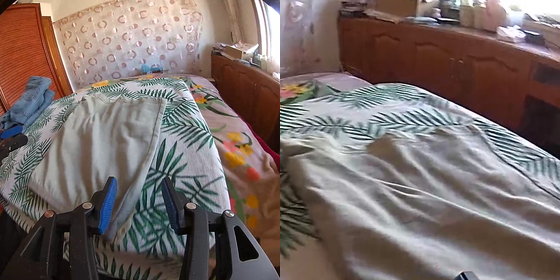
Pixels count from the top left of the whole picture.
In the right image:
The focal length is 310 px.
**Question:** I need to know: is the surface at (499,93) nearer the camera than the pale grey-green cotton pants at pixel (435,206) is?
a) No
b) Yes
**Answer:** a) No

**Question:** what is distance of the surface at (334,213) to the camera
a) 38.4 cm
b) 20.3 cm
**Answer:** b) 20.3 cm

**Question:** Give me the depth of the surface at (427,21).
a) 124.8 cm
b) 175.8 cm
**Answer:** b) 175.8 cm

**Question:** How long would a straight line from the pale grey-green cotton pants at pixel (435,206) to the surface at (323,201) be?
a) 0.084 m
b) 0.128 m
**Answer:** a) 0.084 m

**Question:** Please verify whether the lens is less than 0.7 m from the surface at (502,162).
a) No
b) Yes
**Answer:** b) Yes

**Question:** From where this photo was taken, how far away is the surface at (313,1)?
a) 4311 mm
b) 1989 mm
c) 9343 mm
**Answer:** b) 1989 mm

